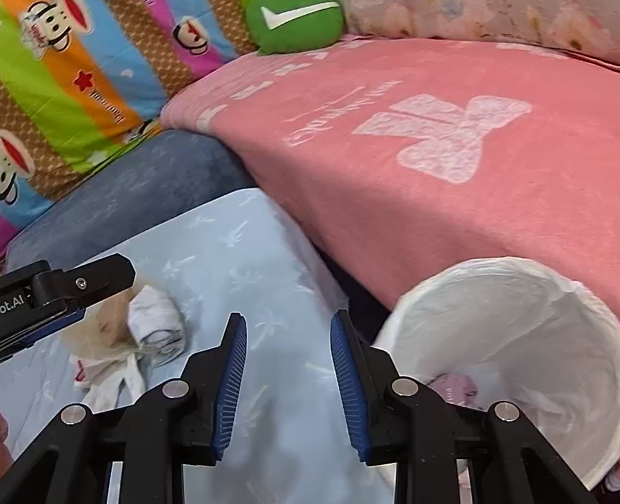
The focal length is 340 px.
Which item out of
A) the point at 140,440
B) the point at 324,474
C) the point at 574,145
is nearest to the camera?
the point at 140,440

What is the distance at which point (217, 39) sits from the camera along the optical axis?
39.36 inches

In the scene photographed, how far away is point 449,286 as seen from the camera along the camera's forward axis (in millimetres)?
316

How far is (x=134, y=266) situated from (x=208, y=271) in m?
0.152

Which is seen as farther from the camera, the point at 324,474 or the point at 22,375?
the point at 22,375

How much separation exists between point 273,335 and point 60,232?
0.702m

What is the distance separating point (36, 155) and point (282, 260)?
0.885m

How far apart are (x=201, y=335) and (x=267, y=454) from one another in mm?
160

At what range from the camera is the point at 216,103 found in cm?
82.9

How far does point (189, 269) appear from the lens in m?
0.449

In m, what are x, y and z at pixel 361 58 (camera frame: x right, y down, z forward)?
(0.145, -0.511, 0.805)

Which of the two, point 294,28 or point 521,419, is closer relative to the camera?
point 521,419

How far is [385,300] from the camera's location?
53.3 cm

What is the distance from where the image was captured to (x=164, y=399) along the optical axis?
0.246 ft

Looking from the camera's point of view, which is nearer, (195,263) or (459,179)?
(459,179)

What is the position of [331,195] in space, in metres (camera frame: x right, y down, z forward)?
(0.032, -0.085, 0.512)

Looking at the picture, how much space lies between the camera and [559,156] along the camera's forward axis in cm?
34.7

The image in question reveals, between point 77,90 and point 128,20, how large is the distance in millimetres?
263

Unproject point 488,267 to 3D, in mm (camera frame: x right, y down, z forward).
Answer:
(176, 16, 306)

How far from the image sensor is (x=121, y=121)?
35.71 inches

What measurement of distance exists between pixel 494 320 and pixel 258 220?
341 mm

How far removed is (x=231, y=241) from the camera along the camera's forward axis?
18.45 inches

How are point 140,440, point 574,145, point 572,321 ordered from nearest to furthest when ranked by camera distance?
point 140,440 < point 572,321 < point 574,145
